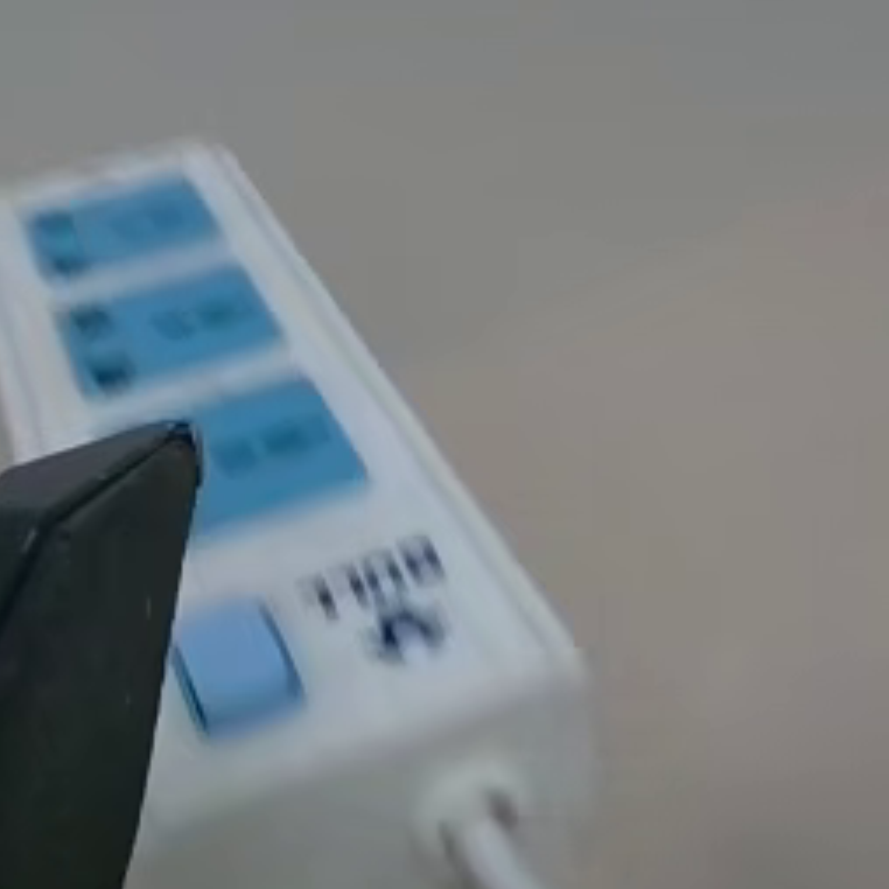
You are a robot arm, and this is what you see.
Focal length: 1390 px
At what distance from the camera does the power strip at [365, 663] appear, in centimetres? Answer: Maybe 16.1 centimetres.
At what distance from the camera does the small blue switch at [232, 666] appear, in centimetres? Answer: Maybe 15.8 centimetres.
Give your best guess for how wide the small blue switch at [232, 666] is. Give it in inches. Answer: Looks like 0.5 inches.
